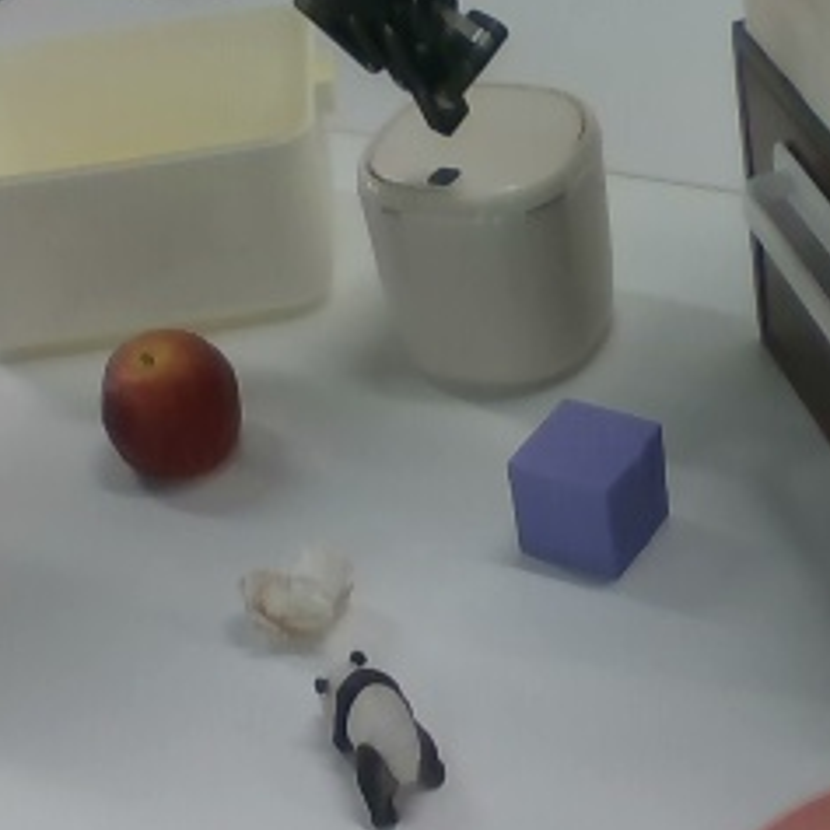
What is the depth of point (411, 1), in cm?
103.6
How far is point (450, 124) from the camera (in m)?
1.135
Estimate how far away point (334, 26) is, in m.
1.104
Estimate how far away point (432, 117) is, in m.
1.130
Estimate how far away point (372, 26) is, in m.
1.076
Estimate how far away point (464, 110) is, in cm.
113.4
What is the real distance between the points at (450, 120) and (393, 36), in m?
0.089
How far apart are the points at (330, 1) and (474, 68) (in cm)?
7.9
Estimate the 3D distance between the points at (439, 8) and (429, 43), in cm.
2.5
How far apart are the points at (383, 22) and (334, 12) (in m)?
0.034
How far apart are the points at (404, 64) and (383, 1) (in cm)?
6.6
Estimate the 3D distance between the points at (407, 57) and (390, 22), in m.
0.026
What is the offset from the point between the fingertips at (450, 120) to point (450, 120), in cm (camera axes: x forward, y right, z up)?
-1.6, 0.1, -0.1
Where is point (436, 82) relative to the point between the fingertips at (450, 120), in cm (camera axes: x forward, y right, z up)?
-4.6, -0.5, 1.6
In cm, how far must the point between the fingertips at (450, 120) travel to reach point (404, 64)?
7.4
